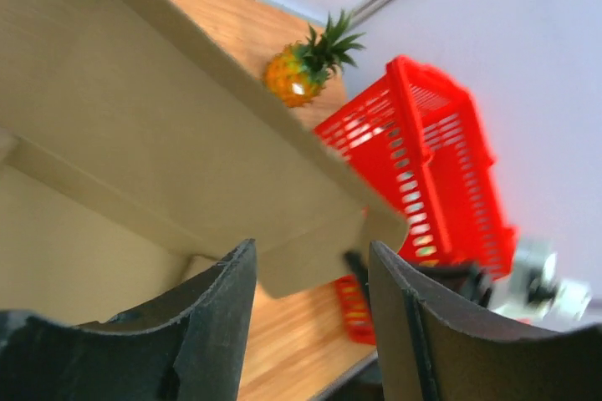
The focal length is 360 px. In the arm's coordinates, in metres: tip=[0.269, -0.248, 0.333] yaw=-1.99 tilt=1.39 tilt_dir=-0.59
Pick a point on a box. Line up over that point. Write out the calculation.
Box: pixel (164, 166)
Where the gripper would land: (91, 317)
Gap right in the image ~ -0.002 m
Gap up in the image ~ 0.122 m
Image right, in the arm's axes = (cos(yaw), sin(yaw)) = (cos(-1.99), sin(-1.99)) = (-0.407, -0.913)
Image up, in the arm's axes = (-sin(yaw), cos(yaw)) = (0.913, -0.407)
Move = gap right * image right + gap up * image up = -0.002 * (-0.407, -0.913) + 0.122 * (0.913, -0.407) = (0.112, -0.048) m
New position = tip + move = (0.269, -0.248) + (0.112, -0.048) = (0.381, -0.296) m
Length of the move = sqrt(0.112**2 + (-0.048)**2) = 0.122 m
Already lined up (within 0.02 m)? 0.122 >= 0.02, so no
